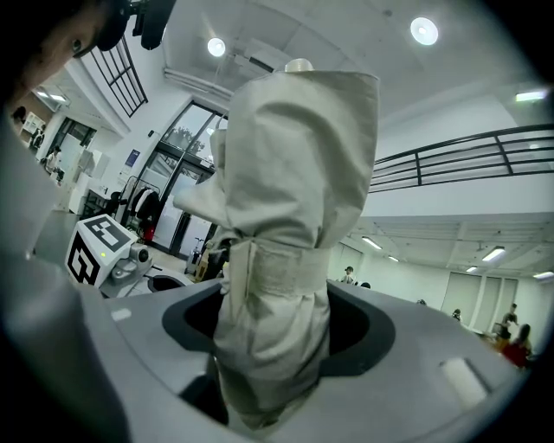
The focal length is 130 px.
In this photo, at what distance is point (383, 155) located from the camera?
2102 mm

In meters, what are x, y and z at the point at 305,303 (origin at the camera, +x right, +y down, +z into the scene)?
(0.017, 0.054, 0.073)

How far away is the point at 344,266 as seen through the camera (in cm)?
440.0

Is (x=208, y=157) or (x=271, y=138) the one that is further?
(x=208, y=157)

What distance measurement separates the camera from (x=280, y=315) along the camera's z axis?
0.066 metres

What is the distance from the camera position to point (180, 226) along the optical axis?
9.292ft

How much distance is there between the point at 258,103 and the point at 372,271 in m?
6.151

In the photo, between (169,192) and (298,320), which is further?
(169,192)

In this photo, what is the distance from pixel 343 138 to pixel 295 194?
0.048 metres

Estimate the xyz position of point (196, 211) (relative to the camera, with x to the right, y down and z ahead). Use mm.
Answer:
(-56, -4, 82)

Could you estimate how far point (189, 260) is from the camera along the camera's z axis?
228.7 cm

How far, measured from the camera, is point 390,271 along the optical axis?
3.771 metres

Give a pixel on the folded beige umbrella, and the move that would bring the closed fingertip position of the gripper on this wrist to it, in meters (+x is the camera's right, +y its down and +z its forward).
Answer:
[286,174], offset (0.012, -0.078, -0.033)

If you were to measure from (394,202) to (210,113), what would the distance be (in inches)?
191.95

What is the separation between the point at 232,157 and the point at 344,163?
0.072m

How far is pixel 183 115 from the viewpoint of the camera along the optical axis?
271.3 cm

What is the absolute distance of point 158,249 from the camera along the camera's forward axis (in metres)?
2.604
